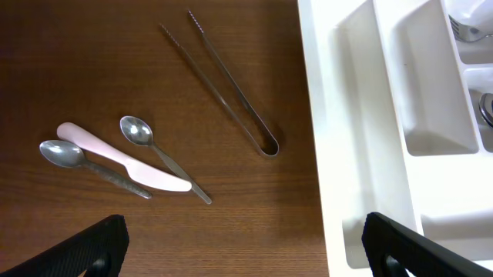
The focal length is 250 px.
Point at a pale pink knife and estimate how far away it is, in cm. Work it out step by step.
Location: (144, 174)
Opposite edges: (58, 129), (181, 191)
Span in pixels = √((181 - 58)² + (191 - 129)²) = 138 px
Actual span ≈ 16.7 cm
Depth = focal length · actual span / span in pixels = 250 · 16.7 / 138 = 30.3 cm
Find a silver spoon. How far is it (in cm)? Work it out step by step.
Location: (135, 130)
Opposite edges: (122, 117), (209, 203)
Span in pixels = √((209 - 122)² + (203 - 117)²) = 122 px
Actual span ≈ 13.9 cm
Depth = focal length · actual span / span in pixels = 250 · 13.9 / 122 = 28.5 cm
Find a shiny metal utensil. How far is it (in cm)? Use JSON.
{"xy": [269, 151], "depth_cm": 29.9}
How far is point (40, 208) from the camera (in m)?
0.277
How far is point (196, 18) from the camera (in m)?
0.339
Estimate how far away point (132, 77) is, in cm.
31.7
